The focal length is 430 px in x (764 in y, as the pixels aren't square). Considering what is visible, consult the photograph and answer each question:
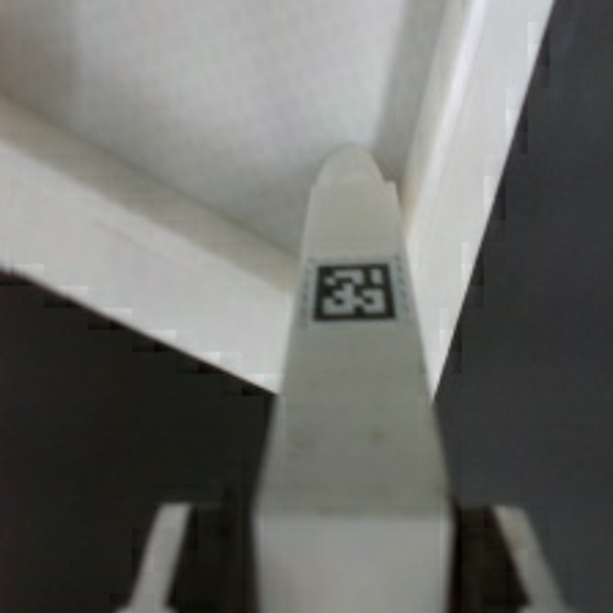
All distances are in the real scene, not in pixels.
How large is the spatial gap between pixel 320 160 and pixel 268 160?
23 mm

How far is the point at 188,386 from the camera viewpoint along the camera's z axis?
8.55 inches

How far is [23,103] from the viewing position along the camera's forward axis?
7.12 inches

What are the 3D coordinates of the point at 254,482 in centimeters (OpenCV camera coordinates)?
(-2.8, 5.3, 23.2)

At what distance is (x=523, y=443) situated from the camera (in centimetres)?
23.0

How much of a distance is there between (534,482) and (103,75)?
0.787 ft

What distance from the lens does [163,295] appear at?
0.176 metres

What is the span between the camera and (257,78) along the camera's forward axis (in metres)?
0.181

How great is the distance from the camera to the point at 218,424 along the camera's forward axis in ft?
0.731

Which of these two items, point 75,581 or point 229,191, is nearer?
point 229,191

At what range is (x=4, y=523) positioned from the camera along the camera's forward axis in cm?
23.5

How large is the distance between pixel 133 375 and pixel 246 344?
0.069m

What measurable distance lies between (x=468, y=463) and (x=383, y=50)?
0.131m

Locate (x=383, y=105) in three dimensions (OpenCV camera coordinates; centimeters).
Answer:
(3.3, -4.8, 18.4)

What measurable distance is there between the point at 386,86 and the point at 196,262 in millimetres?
89

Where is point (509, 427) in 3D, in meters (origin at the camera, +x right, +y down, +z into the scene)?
(0.106, 0.036, 0.227)

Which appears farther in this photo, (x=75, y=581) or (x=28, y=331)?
(x=75, y=581)

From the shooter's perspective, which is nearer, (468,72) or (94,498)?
(468,72)

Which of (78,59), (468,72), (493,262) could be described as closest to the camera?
(468,72)

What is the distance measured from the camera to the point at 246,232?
0.636 feet

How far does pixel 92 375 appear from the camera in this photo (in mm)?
215

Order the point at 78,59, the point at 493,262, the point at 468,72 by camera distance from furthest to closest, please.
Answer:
the point at 493,262 → the point at 78,59 → the point at 468,72
